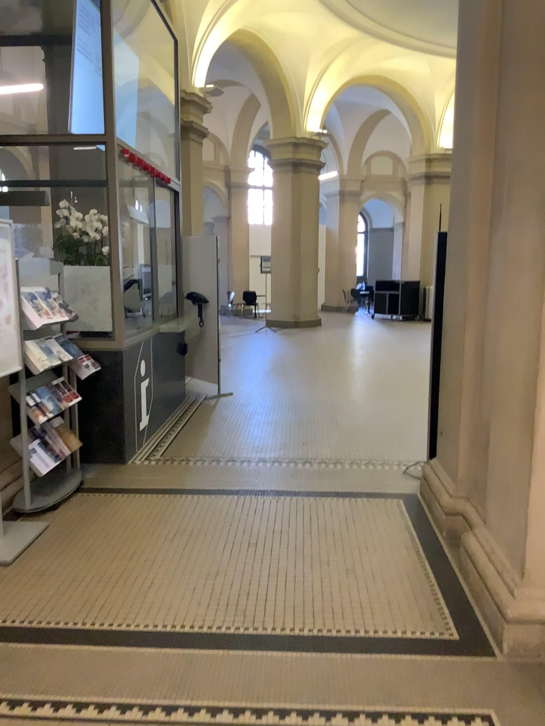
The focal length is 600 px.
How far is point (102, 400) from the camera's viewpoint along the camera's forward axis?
185 inches

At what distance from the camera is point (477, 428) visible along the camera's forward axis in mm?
3014

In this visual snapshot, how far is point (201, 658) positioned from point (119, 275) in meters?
3.06

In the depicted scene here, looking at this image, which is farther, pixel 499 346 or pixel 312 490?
pixel 312 490

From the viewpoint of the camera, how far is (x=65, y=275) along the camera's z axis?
15.3ft

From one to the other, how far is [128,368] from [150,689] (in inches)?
111

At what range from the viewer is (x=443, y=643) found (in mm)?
2498

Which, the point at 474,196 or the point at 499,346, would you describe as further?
the point at 474,196

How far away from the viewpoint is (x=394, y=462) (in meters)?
4.72

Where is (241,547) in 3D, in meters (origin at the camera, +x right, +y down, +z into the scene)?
(-0.17, 1.09, 3.38)

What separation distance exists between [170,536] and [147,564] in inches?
13.9

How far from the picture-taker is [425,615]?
2699 mm

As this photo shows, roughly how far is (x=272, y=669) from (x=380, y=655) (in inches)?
17.5

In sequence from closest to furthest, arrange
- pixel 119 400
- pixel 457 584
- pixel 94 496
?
pixel 457 584
pixel 94 496
pixel 119 400

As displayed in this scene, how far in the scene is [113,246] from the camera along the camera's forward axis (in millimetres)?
4582

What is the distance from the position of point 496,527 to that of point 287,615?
1029 mm

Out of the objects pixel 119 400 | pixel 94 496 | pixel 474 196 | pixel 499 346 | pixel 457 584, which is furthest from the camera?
pixel 119 400

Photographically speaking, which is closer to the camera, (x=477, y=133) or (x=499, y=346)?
(x=499, y=346)

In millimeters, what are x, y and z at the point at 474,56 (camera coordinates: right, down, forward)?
(1086, -1600, 3207)

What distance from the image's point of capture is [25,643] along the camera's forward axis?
2.48 meters

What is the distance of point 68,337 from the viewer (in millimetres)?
4539

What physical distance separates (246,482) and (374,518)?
1.05 meters

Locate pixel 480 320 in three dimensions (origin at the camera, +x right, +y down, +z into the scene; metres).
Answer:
(1.03, -0.17, 2.97)
